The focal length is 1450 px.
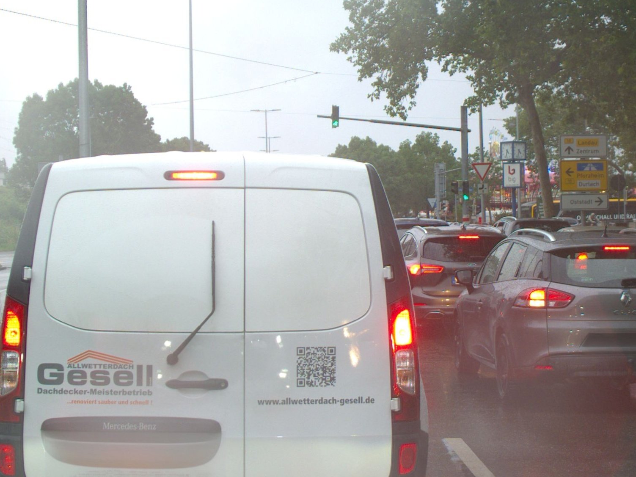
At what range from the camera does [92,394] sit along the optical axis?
5457 millimetres

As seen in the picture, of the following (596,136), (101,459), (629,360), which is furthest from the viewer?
(596,136)

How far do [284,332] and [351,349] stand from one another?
0.85 feet

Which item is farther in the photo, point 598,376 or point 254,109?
point 598,376

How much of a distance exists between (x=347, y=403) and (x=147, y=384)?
762mm

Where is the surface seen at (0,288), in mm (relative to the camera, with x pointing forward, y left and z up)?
(5558, 1222, -191)

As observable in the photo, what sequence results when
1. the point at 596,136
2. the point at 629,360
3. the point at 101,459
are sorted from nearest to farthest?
the point at 101,459
the point at 629,360
the point at 596,136

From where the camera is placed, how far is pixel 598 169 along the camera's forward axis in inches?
1719

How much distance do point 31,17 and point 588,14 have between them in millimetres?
33935

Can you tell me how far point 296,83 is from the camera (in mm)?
5455

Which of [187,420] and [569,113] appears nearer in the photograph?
[187,420]

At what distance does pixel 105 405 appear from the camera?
216 inches

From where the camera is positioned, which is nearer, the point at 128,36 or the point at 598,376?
the point at 128,36

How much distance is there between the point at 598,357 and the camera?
11.4 m

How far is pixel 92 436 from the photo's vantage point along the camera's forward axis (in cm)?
548

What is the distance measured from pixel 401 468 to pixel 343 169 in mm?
1166

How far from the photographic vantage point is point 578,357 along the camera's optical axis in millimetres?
11344

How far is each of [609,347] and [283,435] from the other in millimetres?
6377

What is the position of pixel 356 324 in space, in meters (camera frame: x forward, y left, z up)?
(5.52, -0.14, -0.32)

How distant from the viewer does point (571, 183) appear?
4348cm

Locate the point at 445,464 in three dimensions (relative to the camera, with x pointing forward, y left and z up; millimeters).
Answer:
(5497, -481, -851)

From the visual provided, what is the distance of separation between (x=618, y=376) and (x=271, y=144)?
646 cm

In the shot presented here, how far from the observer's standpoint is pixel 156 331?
5.48 m
